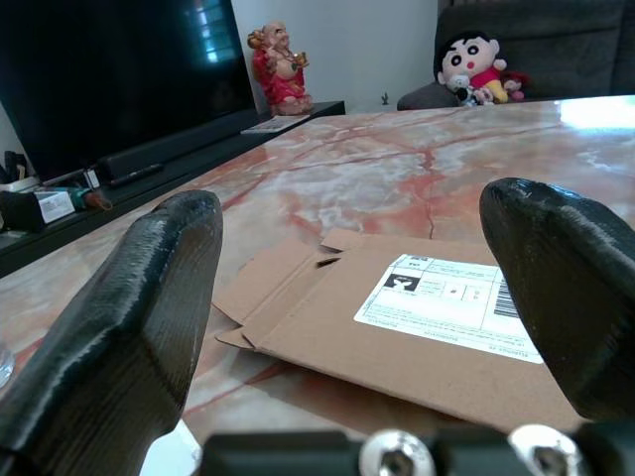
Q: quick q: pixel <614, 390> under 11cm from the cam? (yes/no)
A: Yes
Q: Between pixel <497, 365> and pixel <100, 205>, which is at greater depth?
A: Pixel <100, 205>
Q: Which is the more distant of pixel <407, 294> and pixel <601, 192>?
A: Pixel <601, 192>
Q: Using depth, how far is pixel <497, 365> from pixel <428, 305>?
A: 5.8cm
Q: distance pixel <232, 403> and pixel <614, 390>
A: 19.6cm
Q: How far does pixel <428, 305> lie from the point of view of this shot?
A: 24.3cm
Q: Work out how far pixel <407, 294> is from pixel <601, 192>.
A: 24.5cm
